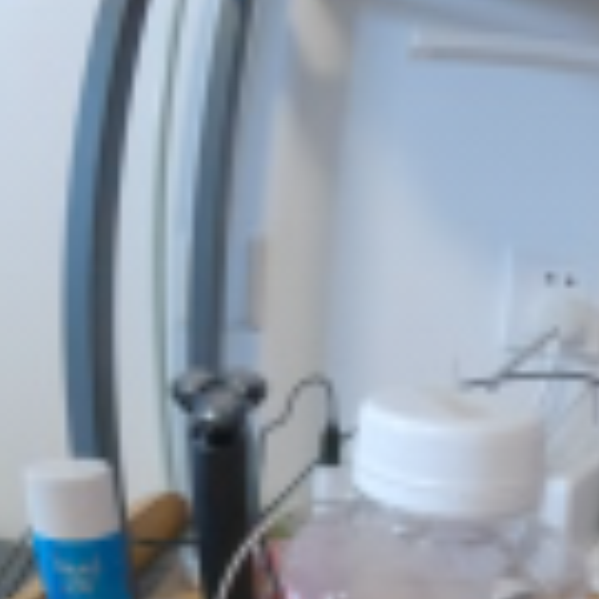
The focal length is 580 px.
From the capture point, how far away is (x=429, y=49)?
337mm

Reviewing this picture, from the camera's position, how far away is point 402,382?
1.561 feet

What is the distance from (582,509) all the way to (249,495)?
0.702 ft

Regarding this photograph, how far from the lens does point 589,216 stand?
1.414ft

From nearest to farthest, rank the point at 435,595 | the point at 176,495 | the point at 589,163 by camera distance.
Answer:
the point at 435,595 < the point at 589,163 < the point at 176,495

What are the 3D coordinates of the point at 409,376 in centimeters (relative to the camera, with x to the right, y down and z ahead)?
(9.0, 6.2, 47.4)

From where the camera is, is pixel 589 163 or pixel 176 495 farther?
pixel 176 495

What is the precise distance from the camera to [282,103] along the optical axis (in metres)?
0.50

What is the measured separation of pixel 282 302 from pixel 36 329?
27.9 centimetres

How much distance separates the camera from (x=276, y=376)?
0.51 metres

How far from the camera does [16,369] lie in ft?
1.94

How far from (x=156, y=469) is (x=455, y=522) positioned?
1.515 feet

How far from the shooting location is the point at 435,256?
0.47 meters

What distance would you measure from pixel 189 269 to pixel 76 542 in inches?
10.82

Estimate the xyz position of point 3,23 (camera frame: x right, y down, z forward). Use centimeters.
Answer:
(-39.2, -37.5, 59.9)

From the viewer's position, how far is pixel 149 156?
1.667ft

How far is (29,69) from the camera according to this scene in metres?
0.58

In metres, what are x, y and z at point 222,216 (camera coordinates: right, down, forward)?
(-0.064, -0.070, 0.478)

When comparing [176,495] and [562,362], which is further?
[176,495]

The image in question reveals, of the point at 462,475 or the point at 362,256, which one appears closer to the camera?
the point at 462,475

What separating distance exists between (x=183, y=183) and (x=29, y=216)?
0.689 feet

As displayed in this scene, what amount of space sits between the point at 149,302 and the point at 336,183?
191 millimetres

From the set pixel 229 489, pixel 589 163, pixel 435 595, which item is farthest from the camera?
pixel 589 163
